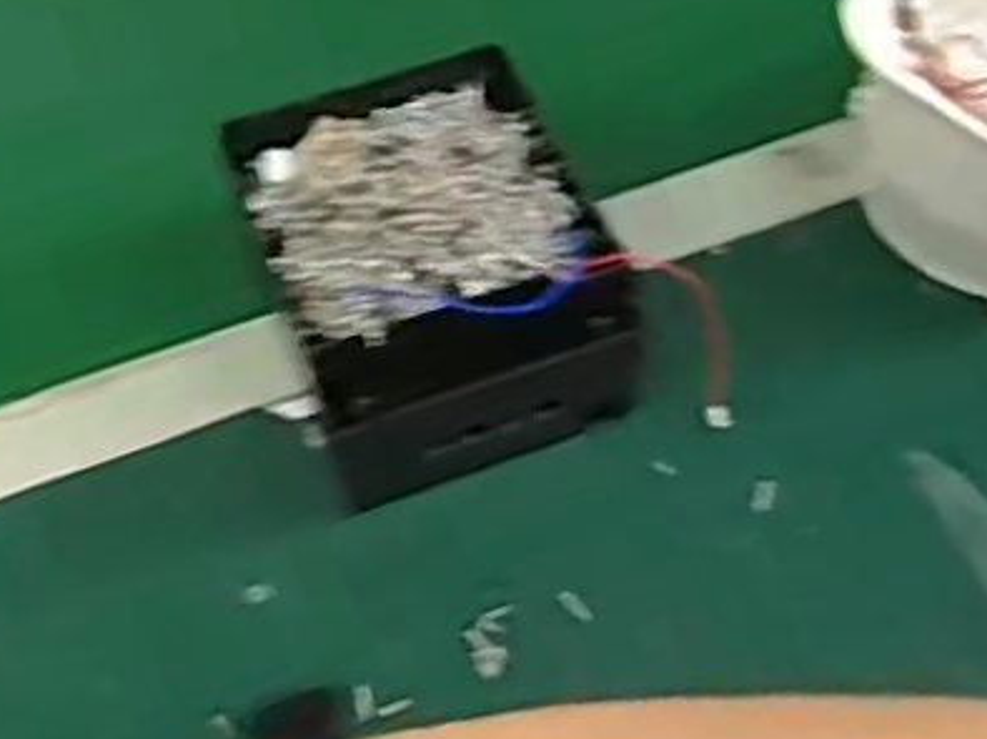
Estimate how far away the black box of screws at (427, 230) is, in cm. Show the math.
Edges: (375, 78), (505, 462)
True size ≈ 15.3 cm
Apparent size = √((505 − 375)² + (462 − 78)²) = 405 px
Focal length ≈ 1520 px
Depth = focal length × true size / apparent size = 1520 × 15.3 / 405 = 57.4 cm
